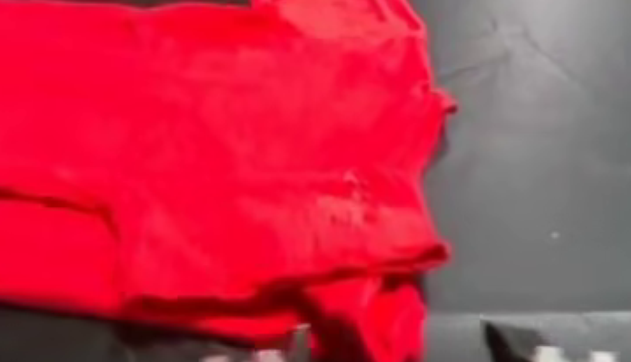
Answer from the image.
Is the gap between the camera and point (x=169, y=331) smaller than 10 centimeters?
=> No
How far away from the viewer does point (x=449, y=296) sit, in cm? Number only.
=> 28.9
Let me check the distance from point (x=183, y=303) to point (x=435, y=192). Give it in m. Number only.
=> 0.164
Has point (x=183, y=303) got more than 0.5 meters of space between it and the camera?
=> No
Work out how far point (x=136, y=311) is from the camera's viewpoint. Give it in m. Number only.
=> 0.277
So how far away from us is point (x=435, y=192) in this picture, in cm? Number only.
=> 35.3
